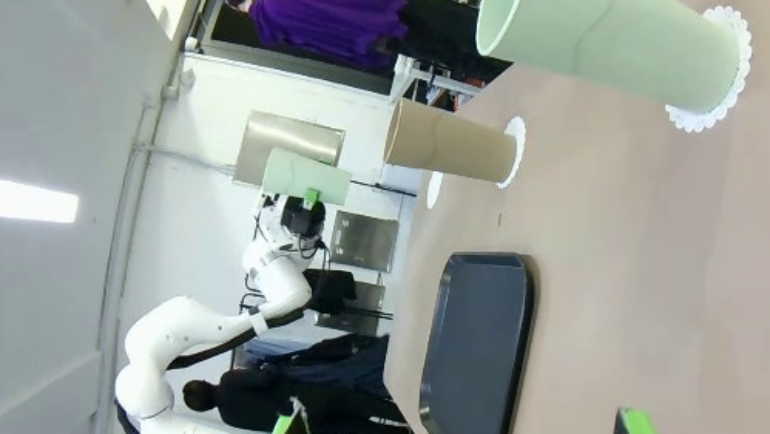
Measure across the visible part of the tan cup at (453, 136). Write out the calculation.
Physical span ≈ 7.1 cm
Edges: (445, 172), (458, 116)
Apparent span = √((458 - 445)² + (172 - 116)²) = 57 px
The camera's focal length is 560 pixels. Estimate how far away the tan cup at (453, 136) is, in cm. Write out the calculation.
Depth = focal length × physical span / apparent span = 560 × 7.1 / 57 = 69.8 cm
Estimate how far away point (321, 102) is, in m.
4.42
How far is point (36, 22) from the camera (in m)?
2.03
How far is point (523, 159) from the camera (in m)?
0.67
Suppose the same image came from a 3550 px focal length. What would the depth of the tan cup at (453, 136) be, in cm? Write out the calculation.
Depth = focal length × physical span / apparent span = 3550 × 7.1 / 57 = 442.2 cm
